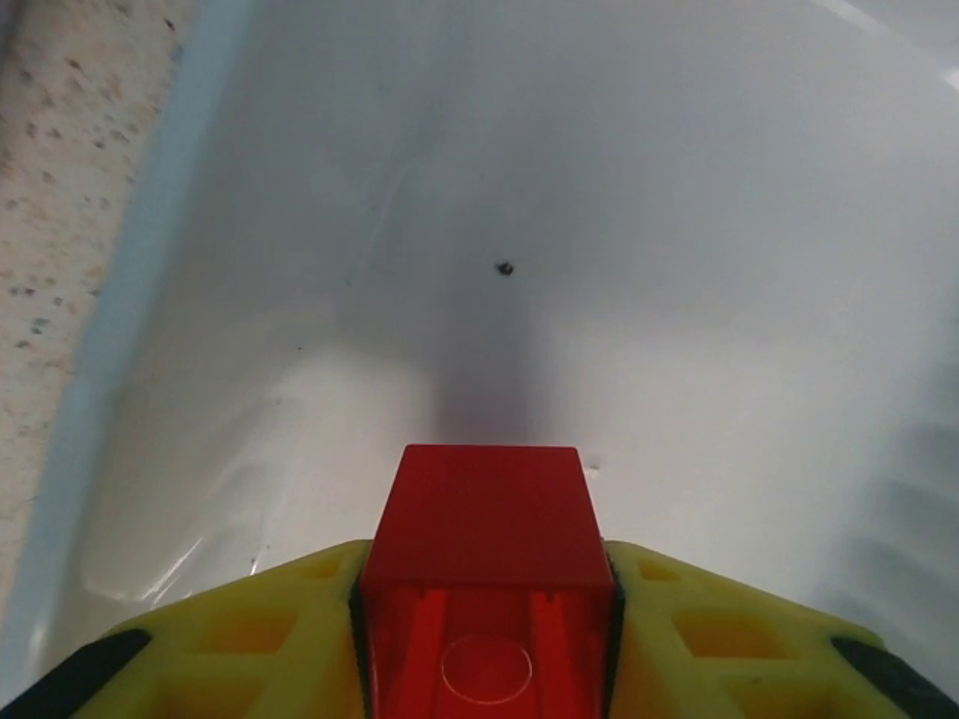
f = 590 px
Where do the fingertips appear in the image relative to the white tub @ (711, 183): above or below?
The fingertips appear below the white tub @ (711, 183) in the image.
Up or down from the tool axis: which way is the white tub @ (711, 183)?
It's up.
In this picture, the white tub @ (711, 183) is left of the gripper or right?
I'd say right.
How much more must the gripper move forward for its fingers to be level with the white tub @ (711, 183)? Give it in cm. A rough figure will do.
About 6 cm.
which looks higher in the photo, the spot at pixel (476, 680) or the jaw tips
In the photo, the jaw tips appear higher than the spot at pixel (476, 680).
